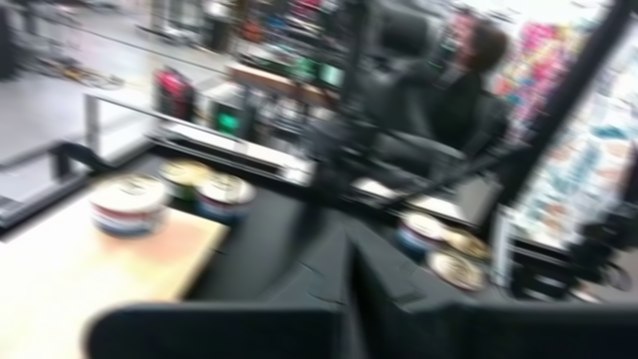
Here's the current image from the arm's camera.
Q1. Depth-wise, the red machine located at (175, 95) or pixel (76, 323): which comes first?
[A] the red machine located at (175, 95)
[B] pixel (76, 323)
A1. B

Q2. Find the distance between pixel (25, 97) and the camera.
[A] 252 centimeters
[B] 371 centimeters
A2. A

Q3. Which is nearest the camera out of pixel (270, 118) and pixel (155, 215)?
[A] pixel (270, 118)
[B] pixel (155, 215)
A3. B

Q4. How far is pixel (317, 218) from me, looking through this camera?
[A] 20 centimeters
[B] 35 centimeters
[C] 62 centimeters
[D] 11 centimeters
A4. C

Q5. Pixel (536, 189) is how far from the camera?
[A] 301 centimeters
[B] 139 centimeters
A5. A

